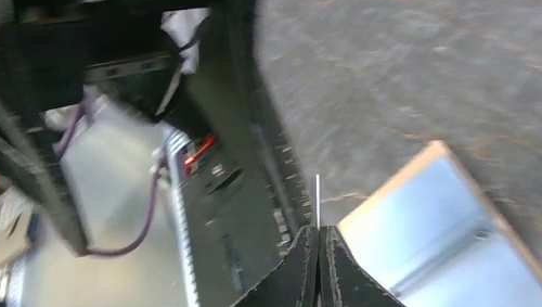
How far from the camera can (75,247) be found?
19.2 cm

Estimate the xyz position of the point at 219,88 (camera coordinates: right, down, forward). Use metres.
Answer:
(-0.026, -0.033, 0.249)

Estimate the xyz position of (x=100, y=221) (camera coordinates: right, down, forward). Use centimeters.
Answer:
(-22.6, 9.2, 65.0)

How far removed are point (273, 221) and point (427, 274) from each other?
0.16 meters

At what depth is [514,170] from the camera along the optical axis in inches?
11.43

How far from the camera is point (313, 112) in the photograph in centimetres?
45.3

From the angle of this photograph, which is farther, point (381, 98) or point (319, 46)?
point (319, 46)

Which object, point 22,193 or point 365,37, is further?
point 365,37

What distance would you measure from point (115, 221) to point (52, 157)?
460 mm

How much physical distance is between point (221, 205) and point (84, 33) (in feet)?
0.93

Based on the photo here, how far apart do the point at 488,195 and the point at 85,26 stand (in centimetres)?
25.2

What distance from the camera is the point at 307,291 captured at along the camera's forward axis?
0.09 m

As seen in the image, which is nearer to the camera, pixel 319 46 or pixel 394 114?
pixel 394 114

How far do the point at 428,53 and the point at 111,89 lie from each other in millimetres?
298

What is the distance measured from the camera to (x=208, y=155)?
52.9 cm

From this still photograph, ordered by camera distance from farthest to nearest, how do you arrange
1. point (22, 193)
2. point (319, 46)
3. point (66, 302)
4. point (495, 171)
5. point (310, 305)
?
1. point (66, 302)
2. point (319, 46)
3. point (495, 171)
4. point (22, 193)
5. point (310, 305)

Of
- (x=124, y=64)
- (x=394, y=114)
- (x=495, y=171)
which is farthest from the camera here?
(x=394, y=114)

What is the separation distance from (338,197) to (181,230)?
200 mm

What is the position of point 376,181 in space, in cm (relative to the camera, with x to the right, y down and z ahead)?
(8.4, 2.2, 36.4)

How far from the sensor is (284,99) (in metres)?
0.49

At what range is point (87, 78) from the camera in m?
0.23

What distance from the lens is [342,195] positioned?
1.257ft

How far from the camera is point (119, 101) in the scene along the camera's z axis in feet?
1.62
